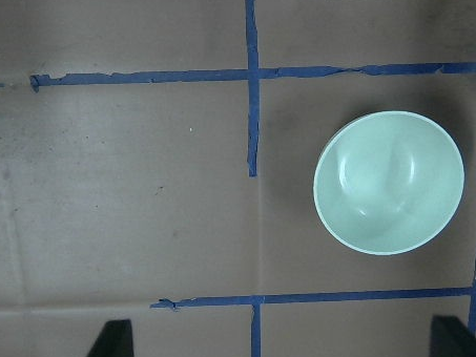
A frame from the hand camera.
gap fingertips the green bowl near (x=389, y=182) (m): 0.353
